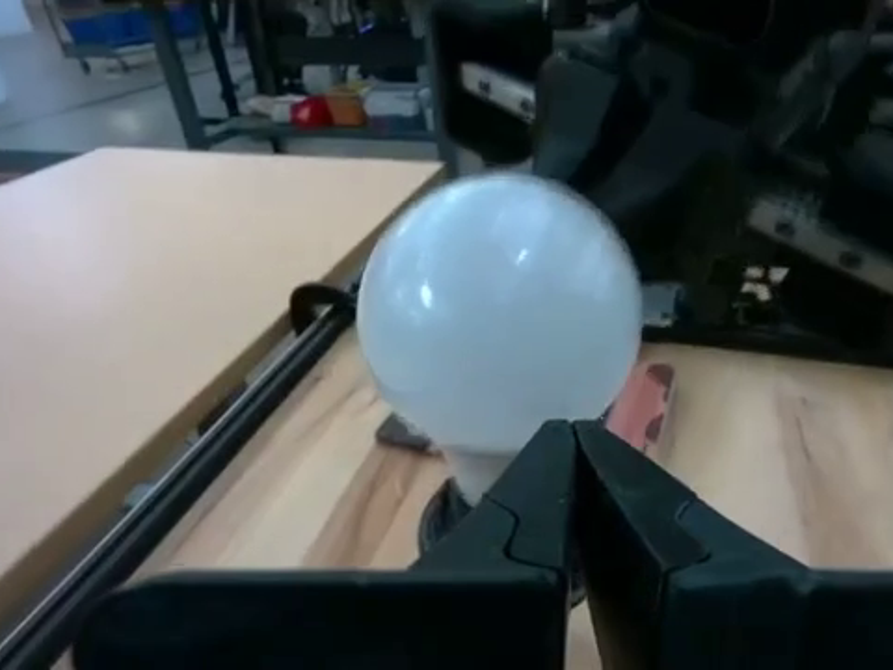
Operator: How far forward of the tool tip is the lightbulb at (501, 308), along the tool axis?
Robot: 17 mm
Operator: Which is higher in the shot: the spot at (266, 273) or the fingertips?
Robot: the spot at (266, 273)
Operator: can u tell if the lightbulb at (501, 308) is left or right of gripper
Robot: left
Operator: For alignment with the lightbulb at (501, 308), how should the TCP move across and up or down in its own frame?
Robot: left: 13 mm / up: 21 mm
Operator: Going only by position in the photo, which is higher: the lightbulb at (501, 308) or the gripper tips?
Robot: the lightbulb at (501, 308)
